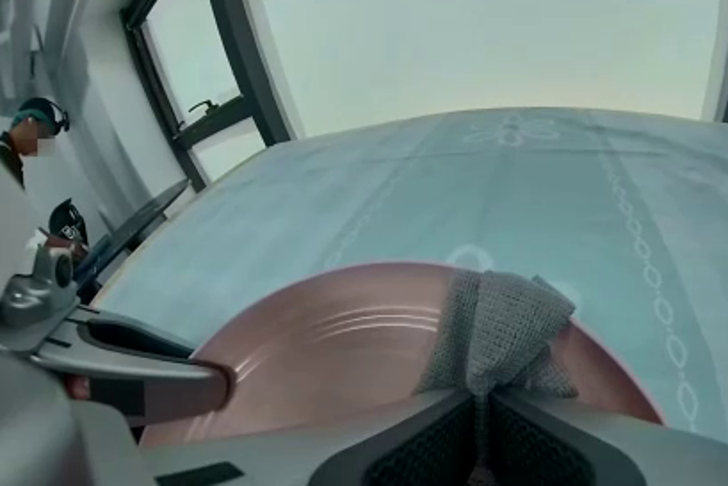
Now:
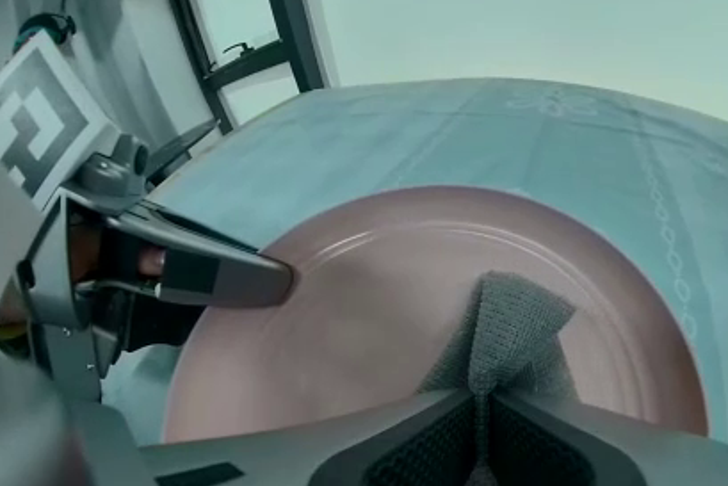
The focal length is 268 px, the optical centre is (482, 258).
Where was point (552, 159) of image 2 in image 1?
[510, 199]
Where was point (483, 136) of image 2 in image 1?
[435, 181]
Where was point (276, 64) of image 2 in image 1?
[241, 120]
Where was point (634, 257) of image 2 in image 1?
[613, 314]
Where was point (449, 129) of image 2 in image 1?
[400, 177]
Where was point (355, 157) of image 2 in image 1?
[302, 222]
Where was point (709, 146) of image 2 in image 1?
[683, 153]
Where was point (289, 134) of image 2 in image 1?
[245, 198]
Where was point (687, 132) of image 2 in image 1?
[658, 141]
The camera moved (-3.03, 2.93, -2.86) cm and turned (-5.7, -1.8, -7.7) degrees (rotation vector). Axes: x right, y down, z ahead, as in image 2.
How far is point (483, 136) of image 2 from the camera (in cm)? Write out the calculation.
Match in image 1: (435, 181)
Lens distortion: small
Corrected for the turn = (435, 181) rotated by (5.7, 1.8, 7.7) degrees = (455, 146)
Parallax in x = 455 - 483 = -28 px
Pixels from centre = 455 - 482 = -27 px
Depth = (focal length * move right - pixels from centre * move ahead) / parallax = (268 * (-3.03) - (-27) * (-2.86)) / (-28) = (-812.04 - 77.22) / (-28) = -889.26 / (-28) = 31.8 cm
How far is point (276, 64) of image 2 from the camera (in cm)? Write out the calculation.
Match in image 1: (241, 120)
Lens distortion: too large to triangulate
Estimated depth ≈ 89.4 cm
